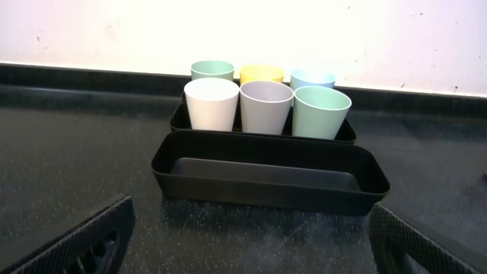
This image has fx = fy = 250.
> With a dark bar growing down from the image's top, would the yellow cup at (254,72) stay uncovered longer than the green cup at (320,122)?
No.
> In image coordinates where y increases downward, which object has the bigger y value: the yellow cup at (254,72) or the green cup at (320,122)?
The green cup.
